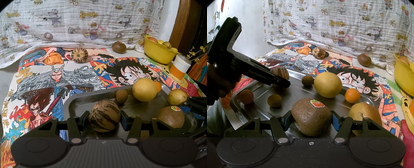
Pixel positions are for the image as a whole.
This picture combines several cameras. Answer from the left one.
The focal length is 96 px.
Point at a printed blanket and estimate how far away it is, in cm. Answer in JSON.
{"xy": [77, 23], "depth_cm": 27.7}
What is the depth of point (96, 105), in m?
0.133
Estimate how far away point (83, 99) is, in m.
0.185
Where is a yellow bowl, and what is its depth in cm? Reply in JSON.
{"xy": [157, 53], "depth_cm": 37.4}
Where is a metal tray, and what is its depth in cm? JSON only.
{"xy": [72, 102], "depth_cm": 17.3}
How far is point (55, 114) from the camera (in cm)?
15.3
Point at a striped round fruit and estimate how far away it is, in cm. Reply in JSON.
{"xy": [104, 115], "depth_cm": 12.1}
